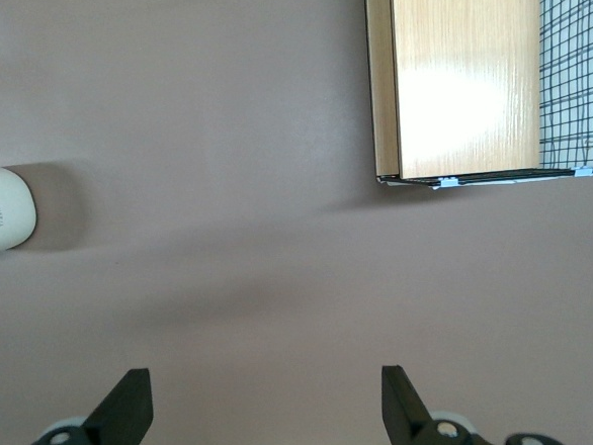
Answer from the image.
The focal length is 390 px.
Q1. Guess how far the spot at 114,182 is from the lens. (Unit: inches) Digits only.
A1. 23.5

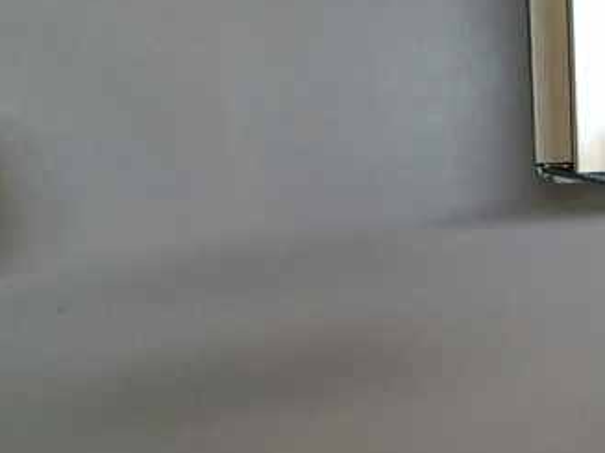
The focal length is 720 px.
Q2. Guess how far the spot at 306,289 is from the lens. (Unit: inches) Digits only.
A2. 24.6

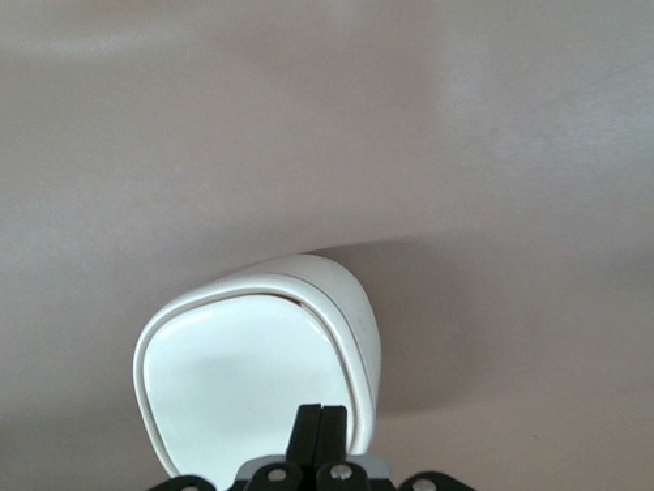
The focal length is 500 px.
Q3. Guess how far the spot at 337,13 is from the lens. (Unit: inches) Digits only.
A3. 14.5

